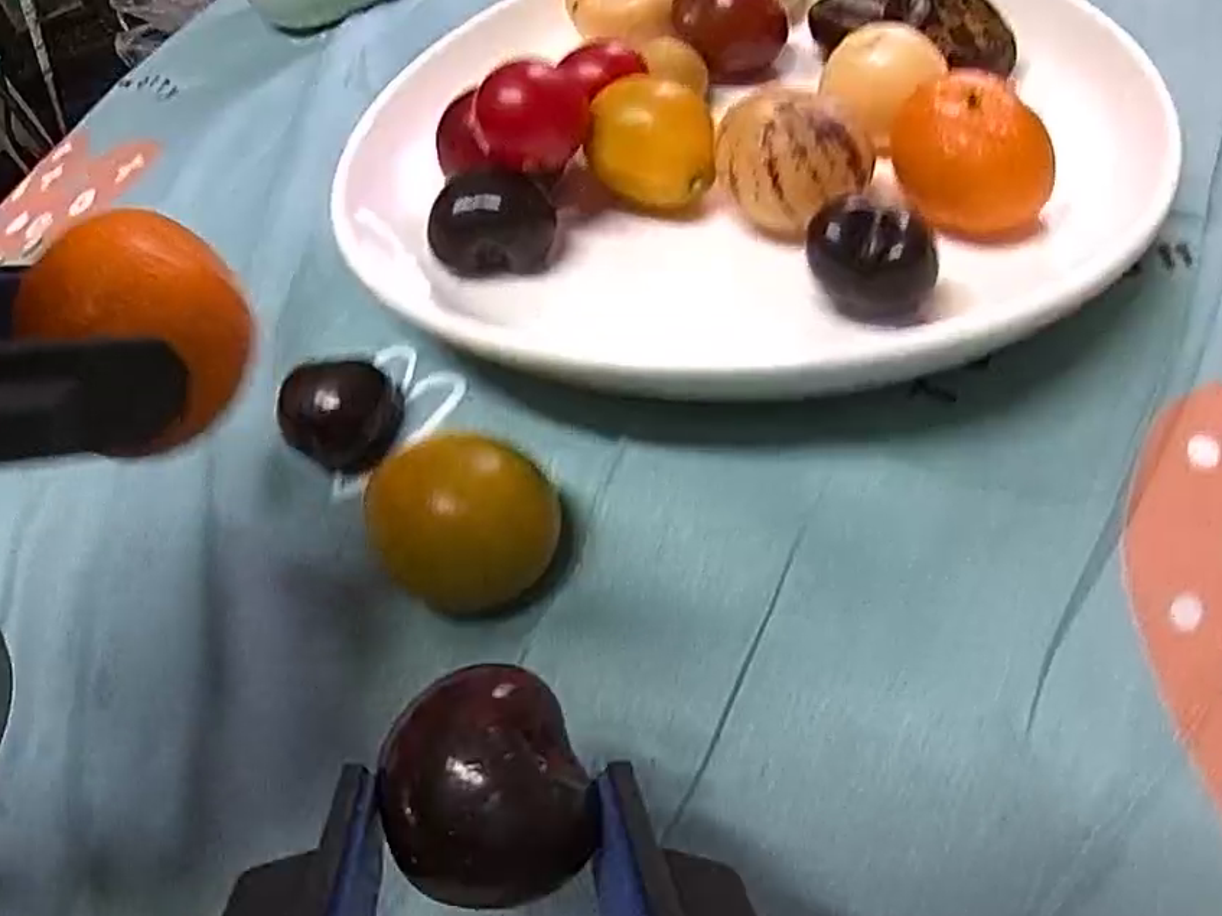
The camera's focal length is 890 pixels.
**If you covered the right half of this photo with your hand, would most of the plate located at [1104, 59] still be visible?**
no

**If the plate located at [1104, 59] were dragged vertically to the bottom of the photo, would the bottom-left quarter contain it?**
no

